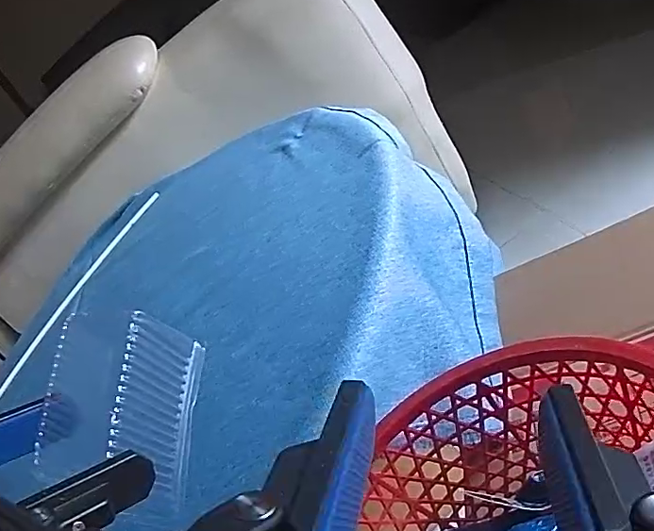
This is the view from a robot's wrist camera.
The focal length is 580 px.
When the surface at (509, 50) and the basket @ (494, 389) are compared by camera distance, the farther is the surface at (509, 50).
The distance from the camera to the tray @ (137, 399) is 208 millimeters.
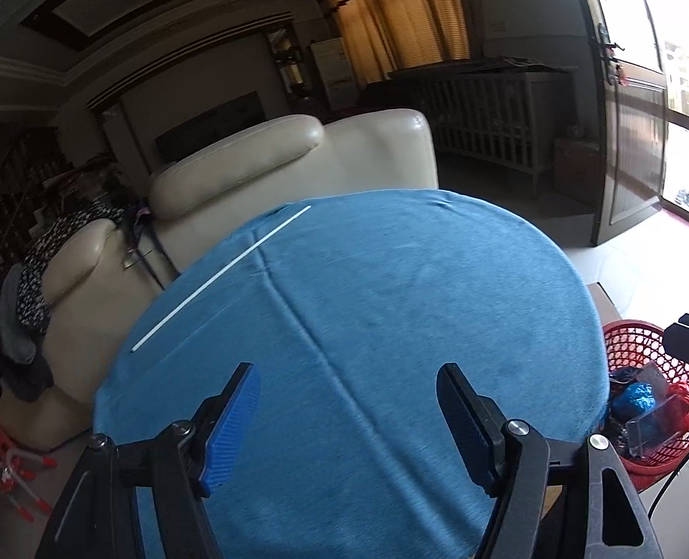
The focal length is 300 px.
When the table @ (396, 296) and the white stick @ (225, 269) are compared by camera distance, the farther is the white stick.
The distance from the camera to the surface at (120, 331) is 774 millimeters.
